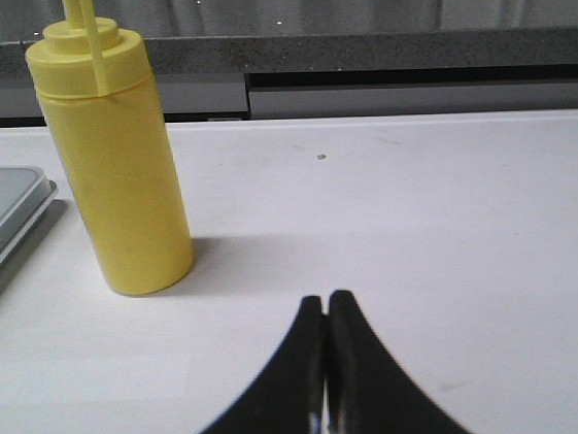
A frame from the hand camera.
To line the gripper up with the bottle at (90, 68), it should move 12.4 centimeters to the left and 3.9 centimeters up.
The distance from the camera to the bottle is 26.0 centimeters.
